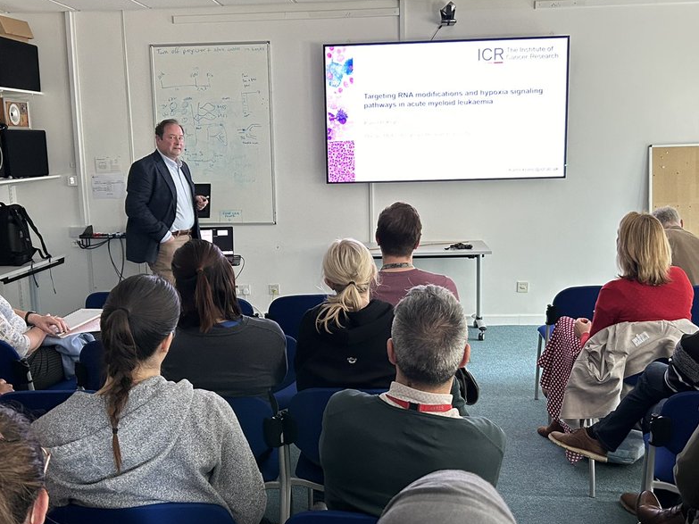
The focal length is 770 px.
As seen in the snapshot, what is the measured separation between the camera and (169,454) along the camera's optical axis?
6.12 ft

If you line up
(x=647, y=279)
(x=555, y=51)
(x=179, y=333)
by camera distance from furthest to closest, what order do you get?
(x=555, y=51) > (x=647, y=279) > (x=179, y=333)

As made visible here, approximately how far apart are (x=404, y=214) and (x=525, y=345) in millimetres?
3082

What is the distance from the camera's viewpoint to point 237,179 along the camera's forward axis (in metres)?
6.76

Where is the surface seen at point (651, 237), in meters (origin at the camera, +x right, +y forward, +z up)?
(1.29, 3.34, 0.10)

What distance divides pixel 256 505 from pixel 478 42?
5.23 metres

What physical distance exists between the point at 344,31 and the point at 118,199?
247cm

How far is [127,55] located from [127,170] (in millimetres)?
980

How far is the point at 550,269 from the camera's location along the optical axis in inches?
269

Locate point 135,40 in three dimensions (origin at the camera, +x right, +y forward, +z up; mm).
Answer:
(-1850, 6658, 1910)

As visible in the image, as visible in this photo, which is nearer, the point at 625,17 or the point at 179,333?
the point at 179,333

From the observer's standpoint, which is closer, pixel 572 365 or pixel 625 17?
pixel 572 365

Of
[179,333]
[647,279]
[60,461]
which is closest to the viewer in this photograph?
[60,461]

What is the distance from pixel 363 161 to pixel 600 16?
2.29 m

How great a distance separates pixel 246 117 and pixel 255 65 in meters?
0.44

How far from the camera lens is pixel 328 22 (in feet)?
21.5

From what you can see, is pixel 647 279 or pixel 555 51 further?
pixel 555 51

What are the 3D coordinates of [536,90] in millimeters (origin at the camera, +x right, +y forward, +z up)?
(1559, 6476, 1425)

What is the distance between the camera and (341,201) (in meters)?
6.81

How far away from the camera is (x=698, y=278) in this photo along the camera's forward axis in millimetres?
4255

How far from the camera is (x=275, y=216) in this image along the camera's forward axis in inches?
269

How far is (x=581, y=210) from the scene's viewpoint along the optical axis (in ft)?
22.1

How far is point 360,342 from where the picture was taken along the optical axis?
8.96 feet
